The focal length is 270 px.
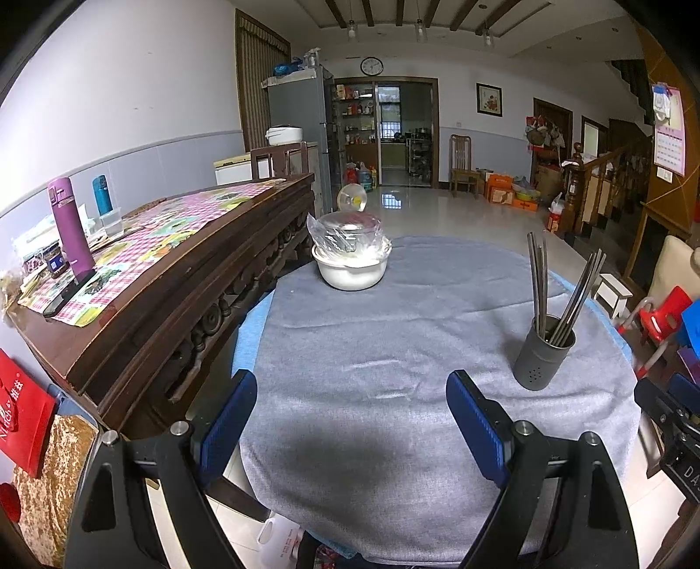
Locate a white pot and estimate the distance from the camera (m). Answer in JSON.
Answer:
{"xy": [352, 269], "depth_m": 0.562}

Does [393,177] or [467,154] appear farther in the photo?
[393,177]

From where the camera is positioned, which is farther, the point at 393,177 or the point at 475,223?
the point at 393,177

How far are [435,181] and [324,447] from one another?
4813 mm

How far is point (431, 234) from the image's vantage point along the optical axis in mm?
2546

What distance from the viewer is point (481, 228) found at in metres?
2.668

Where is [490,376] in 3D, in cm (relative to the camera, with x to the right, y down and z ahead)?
(23.1, 12.3, 38.5)

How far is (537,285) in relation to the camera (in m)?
0.340

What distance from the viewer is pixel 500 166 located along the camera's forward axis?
3.773 meters

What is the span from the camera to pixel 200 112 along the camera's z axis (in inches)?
54.82

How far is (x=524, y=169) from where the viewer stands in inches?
145.33

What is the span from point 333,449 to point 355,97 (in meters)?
4.918

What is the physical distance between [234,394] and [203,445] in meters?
0.029

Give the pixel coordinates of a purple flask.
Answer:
[70, 228]

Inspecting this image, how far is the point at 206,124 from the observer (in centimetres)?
150.3

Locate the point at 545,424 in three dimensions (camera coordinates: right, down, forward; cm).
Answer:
(29.4, 18.5, 29.1)

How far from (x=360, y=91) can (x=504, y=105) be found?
2537 millimetres

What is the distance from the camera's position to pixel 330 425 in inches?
13.38

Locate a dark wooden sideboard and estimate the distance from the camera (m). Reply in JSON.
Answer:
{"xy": [175, 280], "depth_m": 0.344}

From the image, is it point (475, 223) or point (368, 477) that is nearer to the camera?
point (368, 477)

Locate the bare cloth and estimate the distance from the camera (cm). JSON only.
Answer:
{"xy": [394, 350], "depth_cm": 45.4}

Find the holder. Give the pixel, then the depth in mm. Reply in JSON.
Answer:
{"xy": [543, 355], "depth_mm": 311}
